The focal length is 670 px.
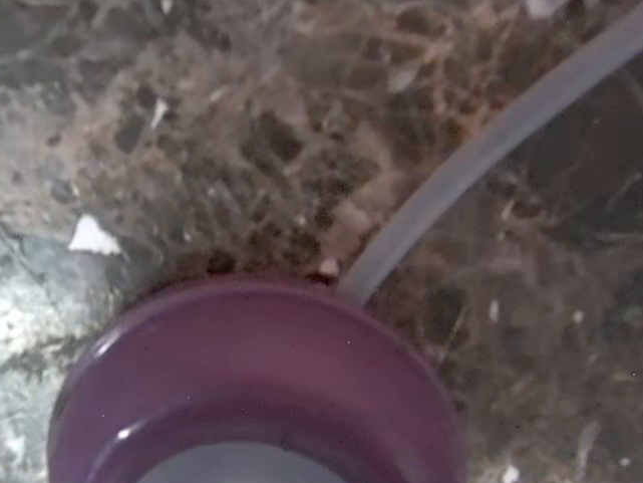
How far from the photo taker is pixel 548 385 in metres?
0.12

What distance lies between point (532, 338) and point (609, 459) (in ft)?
0.09

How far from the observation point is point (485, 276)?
113 mm

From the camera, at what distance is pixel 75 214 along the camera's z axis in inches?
4.08

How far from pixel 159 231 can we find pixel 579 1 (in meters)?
0.07

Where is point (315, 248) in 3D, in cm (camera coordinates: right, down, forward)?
(-0.2, 0.2, 10.9)

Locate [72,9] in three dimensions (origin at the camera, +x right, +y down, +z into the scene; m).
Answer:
(-0.036, -0.031, 0.095)

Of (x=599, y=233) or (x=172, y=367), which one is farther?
(x=599, y=233)

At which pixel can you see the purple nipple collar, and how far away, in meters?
[256,452], 0.090 meters

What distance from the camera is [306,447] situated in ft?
0.30

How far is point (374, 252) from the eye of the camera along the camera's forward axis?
0.360ft

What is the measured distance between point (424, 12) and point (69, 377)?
76mm

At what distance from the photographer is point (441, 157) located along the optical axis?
10.7 centimetres

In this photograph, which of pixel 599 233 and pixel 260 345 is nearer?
pixel 260 345

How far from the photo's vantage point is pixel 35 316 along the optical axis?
0.354ft

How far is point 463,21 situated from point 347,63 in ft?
0.06

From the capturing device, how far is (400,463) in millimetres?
95
